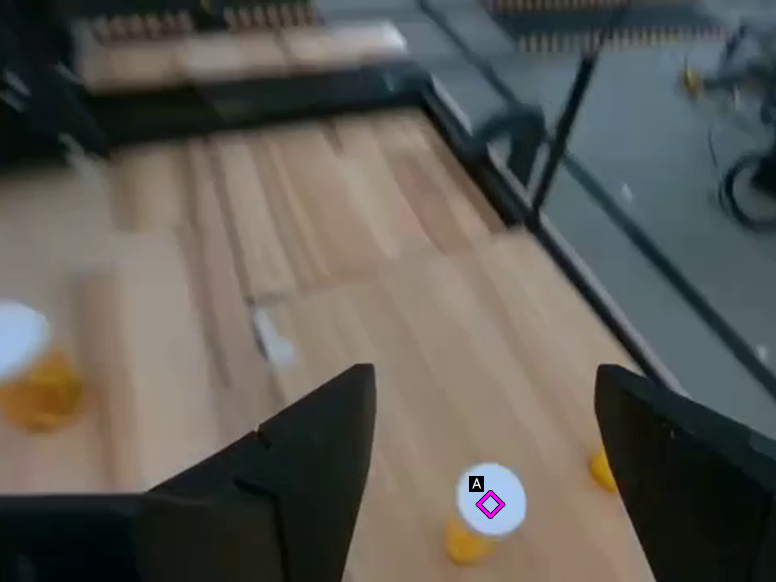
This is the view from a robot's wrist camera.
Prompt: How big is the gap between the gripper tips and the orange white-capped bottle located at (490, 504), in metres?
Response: about 0.105m

